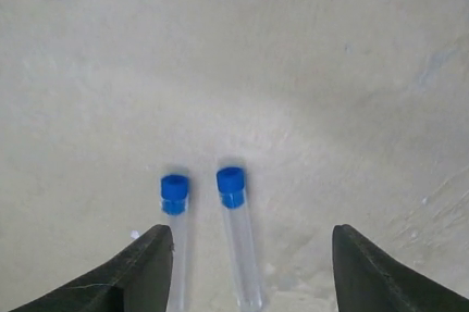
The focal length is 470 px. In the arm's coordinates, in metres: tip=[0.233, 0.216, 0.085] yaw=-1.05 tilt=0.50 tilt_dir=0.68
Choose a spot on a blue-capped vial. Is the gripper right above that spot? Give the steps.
Blue-capped vial: pixel (230, 175)
Going straight down, the gripper lands at: (267, 155)
Offset right in the image ≈ -0.017 m
Offset up in the image ≈ -0.009 m
Image right, in the arm's axes = (cos(yaw), sin(yaw)) = (cos(-1.05), sin(-1.05)) = (0.498, -0.867)
Image up, in the arm's axes = (-sin(yaw), cos(yaw)) = (0.867, 0.498)
Move = offset right × image right + offset up × image up = -0.017 × (0.498, -0.867) + (-0.009) × (0.867, 0.498) = (-0.016, 0.010) m
New position = tip + move = (0.233, 0.216) + (-0.016, 0.010) = (0.217, 0.226) m
Distance to move = √((-0.016)² + 0.010²) = 0.019 m
Lined up (within 0.02 m)? 0.019 < 0.02, so yes
